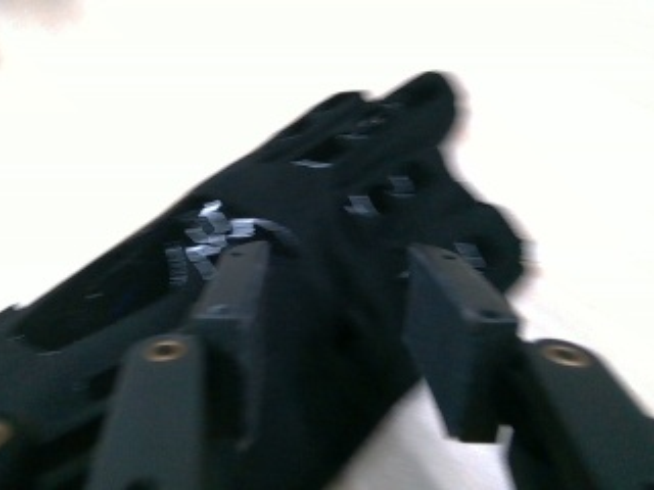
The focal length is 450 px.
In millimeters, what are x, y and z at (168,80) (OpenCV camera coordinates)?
(-69, -72, 189)

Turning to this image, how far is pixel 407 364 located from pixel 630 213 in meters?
0.11

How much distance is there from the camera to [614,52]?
0.667ft

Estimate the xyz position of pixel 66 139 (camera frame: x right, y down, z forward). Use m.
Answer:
(-0.106, -0.043, 0.172)

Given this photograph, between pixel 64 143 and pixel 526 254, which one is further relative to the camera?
pixel 64 143

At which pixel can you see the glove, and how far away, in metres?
(342, 154), 0.150 metres

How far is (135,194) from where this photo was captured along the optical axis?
159 mm

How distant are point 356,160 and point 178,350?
0.10 metres

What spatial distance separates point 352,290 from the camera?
129 mm

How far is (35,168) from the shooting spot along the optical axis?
0.541ft

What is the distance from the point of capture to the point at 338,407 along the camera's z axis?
0.391ft

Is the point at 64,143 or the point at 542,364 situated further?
the point at 64,143

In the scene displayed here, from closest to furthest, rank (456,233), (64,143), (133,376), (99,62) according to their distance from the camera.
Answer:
(133,376) < (456,233) < (64,143) < (99,62)

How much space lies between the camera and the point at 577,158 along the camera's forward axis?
0.17 meters

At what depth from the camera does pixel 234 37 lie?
20.3 cm

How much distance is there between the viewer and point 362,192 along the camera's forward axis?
0.14 m

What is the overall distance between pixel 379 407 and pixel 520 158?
0.360 feet
